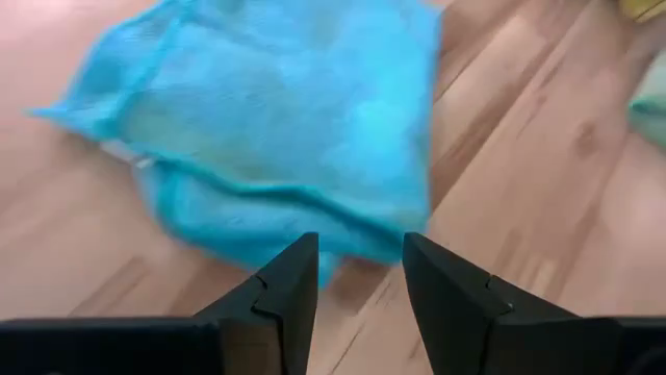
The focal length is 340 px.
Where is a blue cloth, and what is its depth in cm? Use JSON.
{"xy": [266, 93], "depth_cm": 19.2}
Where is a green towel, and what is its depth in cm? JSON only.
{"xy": [648, 102], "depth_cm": 27.1}
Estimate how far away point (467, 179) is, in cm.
22.0
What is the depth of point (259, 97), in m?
0.190
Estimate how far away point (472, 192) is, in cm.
21.8
